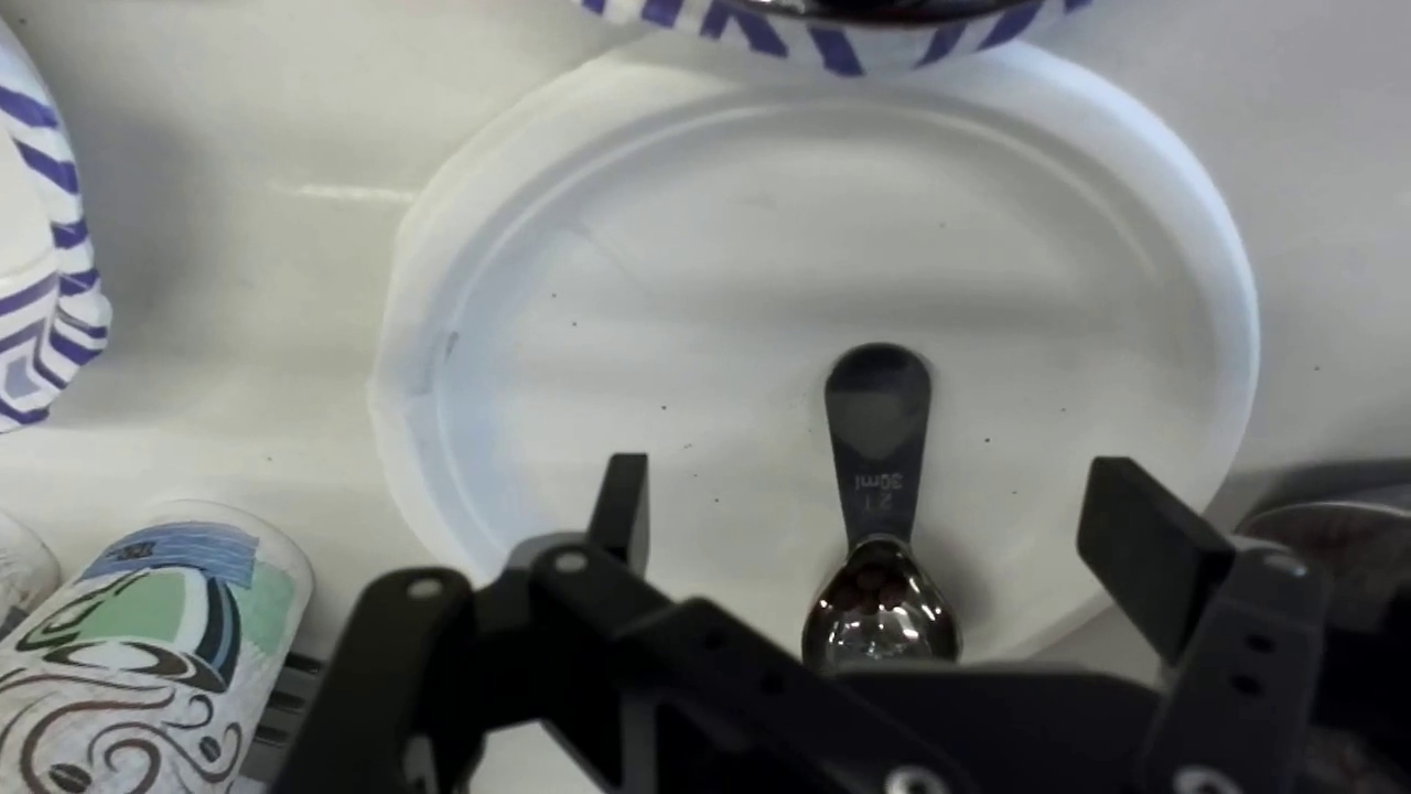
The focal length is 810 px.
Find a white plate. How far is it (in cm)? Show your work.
Position in the image: (712, 218)
Edges: (387, 315), (1255, 367)
Apparent span = √((1255 - 387)² + (367 - 315)²) = 870 px
Real span ≈ 21.5 cm
Depth = focal length × real span / apparent span = 810 × 21.5 / 870 = 20.0 cm
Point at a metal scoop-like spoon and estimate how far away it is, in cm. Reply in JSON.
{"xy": [879, 615], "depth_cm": 24.2}
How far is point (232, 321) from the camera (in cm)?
22.0
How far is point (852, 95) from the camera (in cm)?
17.3
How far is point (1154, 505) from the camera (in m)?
0.134
